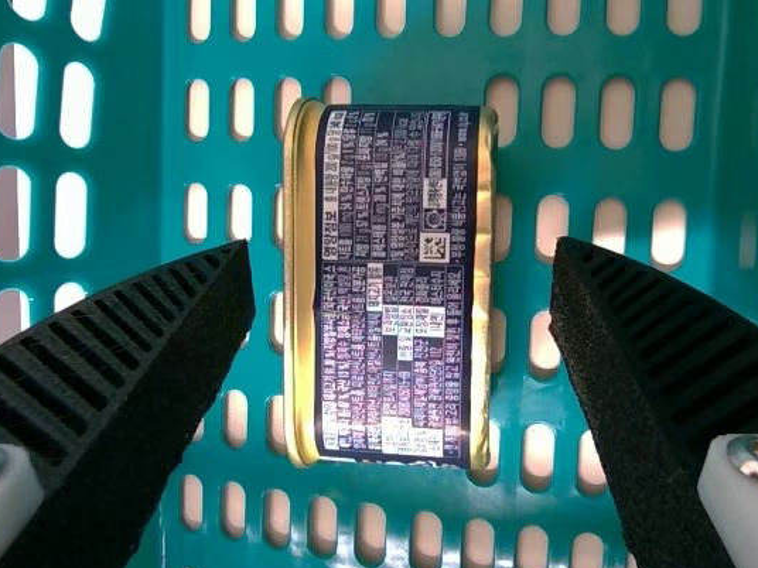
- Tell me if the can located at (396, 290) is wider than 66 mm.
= no
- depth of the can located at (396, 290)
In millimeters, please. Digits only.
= 131
